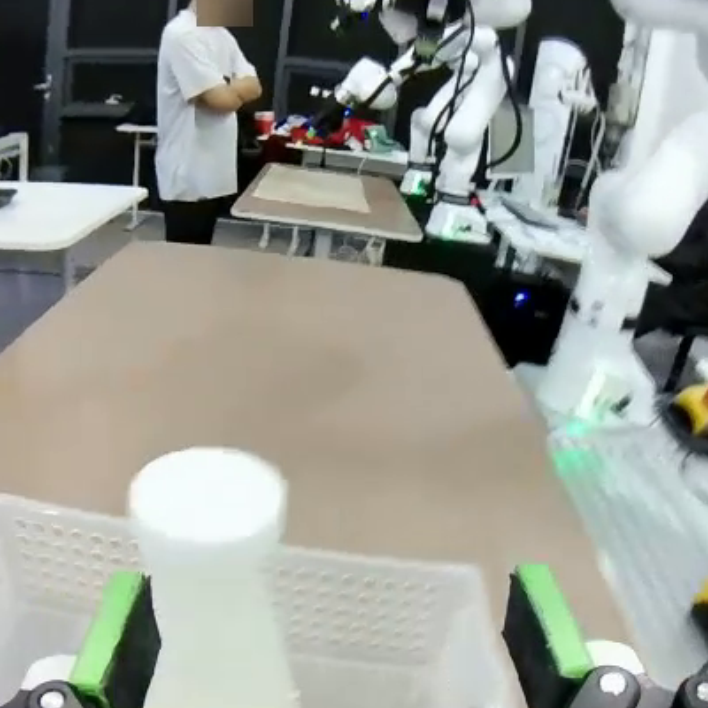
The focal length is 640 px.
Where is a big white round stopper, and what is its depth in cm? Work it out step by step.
Position in the image: (200, 501)
Opposite edges: (129, 510), (284, 498)
Apparent span = sqrt((284 - 129)^2 + (510 - 498)^2) = 155 px
Physical span: about 5.0 cm
Distance from the camera = focal length * physical span / apparent span = 640 * 5.0 / 155 = 20.6 cm
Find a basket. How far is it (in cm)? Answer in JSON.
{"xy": [404, 685], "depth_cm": 34.8}
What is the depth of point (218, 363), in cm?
69.3
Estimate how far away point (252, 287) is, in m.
0.937
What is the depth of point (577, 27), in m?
4.311
